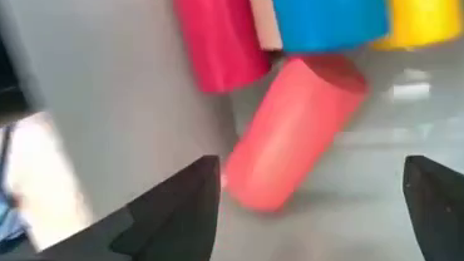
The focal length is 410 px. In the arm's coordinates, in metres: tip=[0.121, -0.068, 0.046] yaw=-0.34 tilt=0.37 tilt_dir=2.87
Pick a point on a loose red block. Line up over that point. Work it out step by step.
Loose red block: at (292, 132)
Where the gripper would land: (340, 125)
Error right in the image ~ -0.015 m
Error up in the image ~ -0.002 m
Image right, in the arm's axes = (cos(yaw), sin(yaw)) = (cos(-0.34), sin(-0.34)) = (0.943, -0.333)
Image up, in the arm's axes = (-sin(yaw), cos(yaw)) = (0.333, 0.943)
Move = error right * image right + error up * image up = -0.015 * (0.943, -0.333) + (-0.002) * (0.333, 0.943) = (-0.015, 0.003) m
Target = tip + move = (0.121, -0.068) + (-0.015, 0.003) = (0.106, -0.065) m
Distance to move = sqrt((-0.015)**2 + 0.003**2) = 0.015 m
Lined up already (within 0.02 m)? 0.015 < 0.02, so yes
